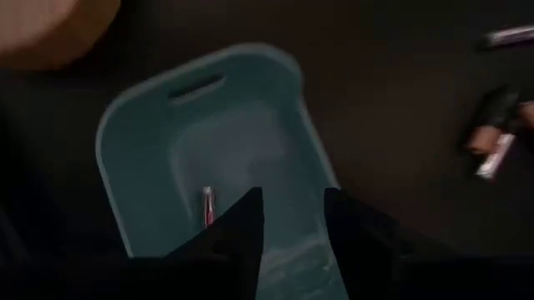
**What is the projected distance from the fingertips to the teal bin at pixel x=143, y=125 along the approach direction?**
51 mm

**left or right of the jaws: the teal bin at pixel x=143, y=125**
left

